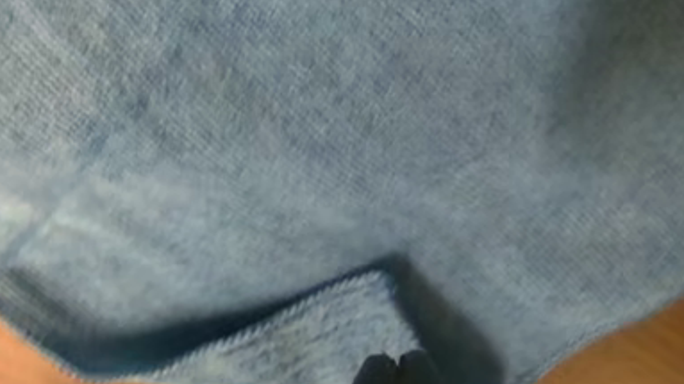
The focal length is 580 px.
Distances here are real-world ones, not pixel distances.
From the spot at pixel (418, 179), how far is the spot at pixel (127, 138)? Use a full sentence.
Measured in 3D, the distance from the spot at pixel (418, 179) to the spot at pixel (127, 138) is 8.3 centimetres.
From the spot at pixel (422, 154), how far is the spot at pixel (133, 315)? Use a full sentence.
Measured in 3D, the distance from the spot at pixel (422, 154) to the spot at pixel (133, 315) is 11.0 centimetres.
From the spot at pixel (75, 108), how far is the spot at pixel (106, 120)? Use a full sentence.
Measured in 3D, the distance from the spot at pixel (75, 108) to the spot at pixel (106, 120) is 0.8 centimetres.
